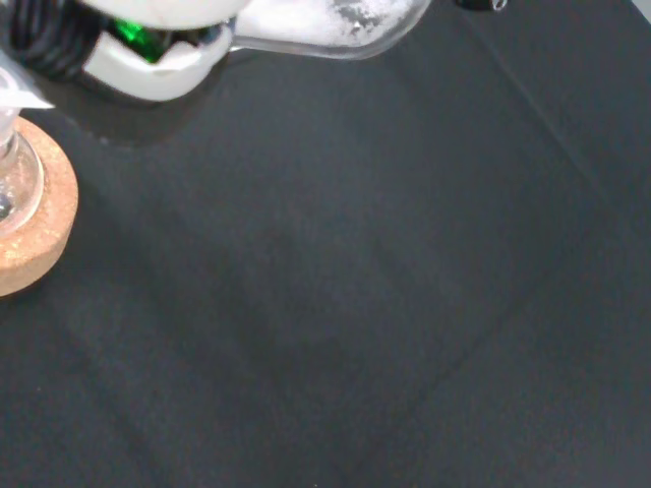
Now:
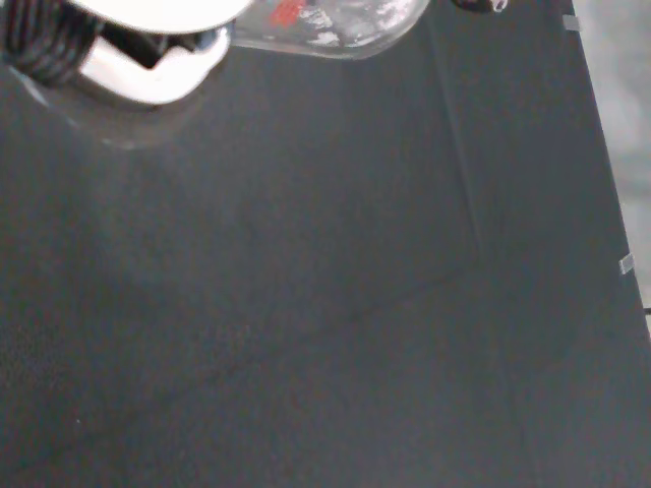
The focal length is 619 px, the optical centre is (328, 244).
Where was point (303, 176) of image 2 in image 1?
[414, 194]
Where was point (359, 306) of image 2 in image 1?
[515, 295]
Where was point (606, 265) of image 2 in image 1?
out of view
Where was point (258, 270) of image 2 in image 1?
[411, 294]
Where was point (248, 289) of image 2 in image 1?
[409, 314]
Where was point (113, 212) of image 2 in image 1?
[270, 286]
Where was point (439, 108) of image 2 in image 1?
[509, 85]
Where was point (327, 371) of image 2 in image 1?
[512, 368]
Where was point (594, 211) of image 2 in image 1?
out of view
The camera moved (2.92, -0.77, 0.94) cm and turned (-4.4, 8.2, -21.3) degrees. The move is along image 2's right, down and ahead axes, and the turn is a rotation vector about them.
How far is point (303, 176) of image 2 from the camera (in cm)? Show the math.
Same point in image 1: (414, 194)
Lens distortion: small
With the camera's turn undone = (414, 194) rotated by (4.4, -8.2, 21.3) degrees = (348, 166)
Parallax in x = 348 - 303 = 45 px
Pixels from centre = 348 - 328 = 20 px
Depth = (focal length * move right - pixels from centre * move ahead) / parallax = (619 * 2.92 - 20 * 0.94) / 45 = (1807.48 - 18.8) / 45 = 1788.68 / 45 = 39.7 cm
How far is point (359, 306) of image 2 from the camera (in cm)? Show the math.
Same point in image 1: (515, 295)
Lens distortion: small
With the camera's turn undone = (515, 295) rotated by (4.4, -8.2, 21.3) degrees = (401, 294)
Parallax in x = 401 - 359 = 42 px
Pixels from centre = 401 - 328 = 73 px
Depth = (focal length * move right - pixels from centre * move ahead) / parallax = (619 * 2.92 - 73 * 0.94) / 42 = (1807.48 - 68.62) / 42 = 1738.86 / 42 = 41.4 cm
